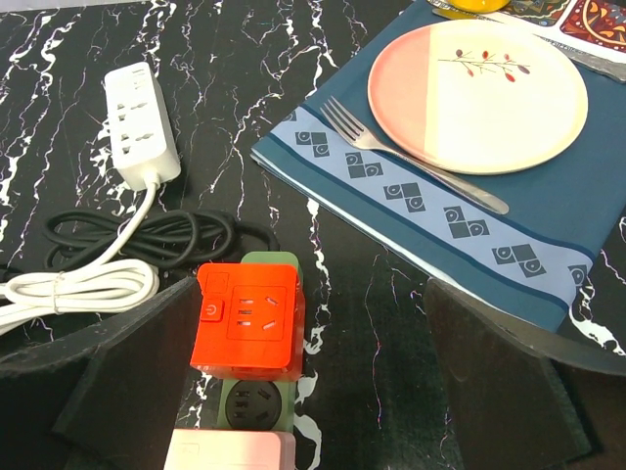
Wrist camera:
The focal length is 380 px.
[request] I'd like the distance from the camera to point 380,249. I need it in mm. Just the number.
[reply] 324
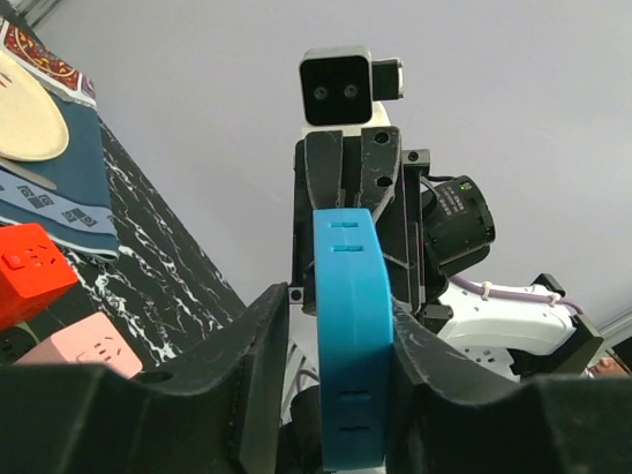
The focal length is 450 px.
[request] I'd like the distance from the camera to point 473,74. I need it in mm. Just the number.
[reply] 712
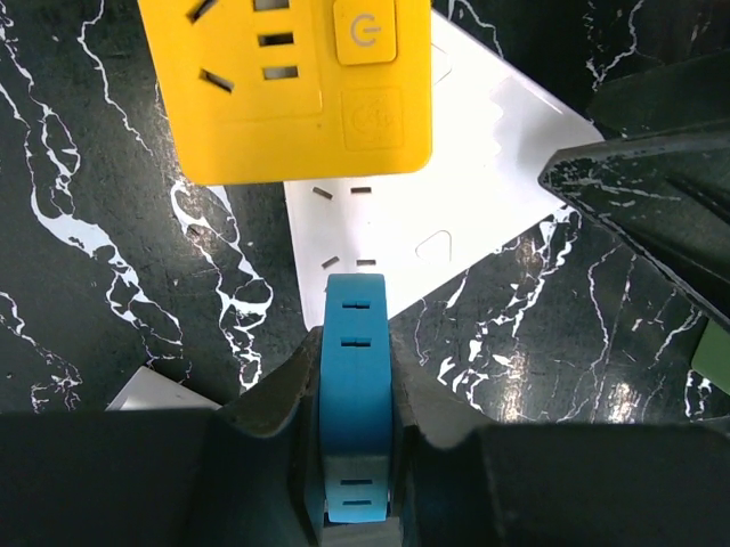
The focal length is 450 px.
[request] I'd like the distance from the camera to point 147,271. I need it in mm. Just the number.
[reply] 200
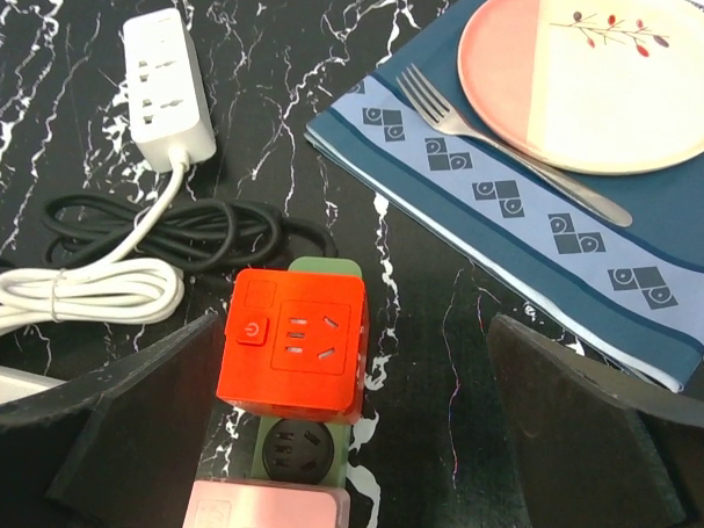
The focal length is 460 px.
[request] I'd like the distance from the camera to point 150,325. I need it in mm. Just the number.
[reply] 300
